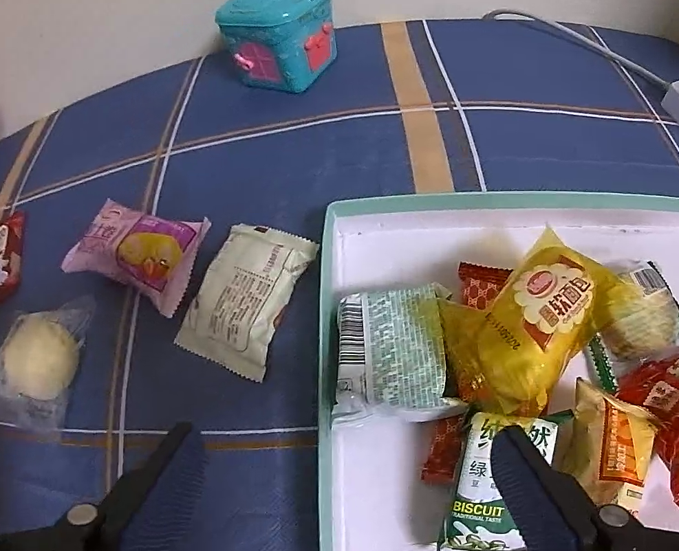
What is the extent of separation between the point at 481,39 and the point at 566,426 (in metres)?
0.358

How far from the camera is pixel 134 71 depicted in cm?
40.4

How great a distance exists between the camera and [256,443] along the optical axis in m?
0.209

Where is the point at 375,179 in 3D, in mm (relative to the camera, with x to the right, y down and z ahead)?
(24, -65, 279)

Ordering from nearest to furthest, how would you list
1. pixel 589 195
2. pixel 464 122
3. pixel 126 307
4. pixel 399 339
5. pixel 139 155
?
pixel 399 339 < pixel 589 195 < pixel 126 307 < pixel 464 122 < pixel 139 155

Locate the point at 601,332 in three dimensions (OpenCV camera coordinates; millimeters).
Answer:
(141, 28, 195)

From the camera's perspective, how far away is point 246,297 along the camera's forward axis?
0.232 metres

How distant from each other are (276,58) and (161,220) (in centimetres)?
16.3

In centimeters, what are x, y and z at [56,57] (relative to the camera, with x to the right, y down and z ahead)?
(-32.5, -26.2, 36.3)

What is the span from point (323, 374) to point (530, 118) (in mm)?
253

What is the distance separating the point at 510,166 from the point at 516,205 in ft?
0.173

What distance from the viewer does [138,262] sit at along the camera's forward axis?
0.775 feet

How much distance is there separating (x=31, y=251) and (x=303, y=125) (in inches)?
10.36

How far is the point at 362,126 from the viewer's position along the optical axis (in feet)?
1.004

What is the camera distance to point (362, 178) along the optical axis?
0.282 meters

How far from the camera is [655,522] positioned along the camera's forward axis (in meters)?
0.151

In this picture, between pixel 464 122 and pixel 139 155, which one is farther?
pixel 139 155

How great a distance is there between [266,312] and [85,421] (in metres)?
0.144

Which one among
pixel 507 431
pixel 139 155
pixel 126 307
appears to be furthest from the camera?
pixel 139 155

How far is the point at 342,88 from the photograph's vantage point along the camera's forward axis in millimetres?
333

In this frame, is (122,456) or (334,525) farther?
(122,456)

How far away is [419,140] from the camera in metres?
0.291

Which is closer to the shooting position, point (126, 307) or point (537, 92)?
point (126, 307)
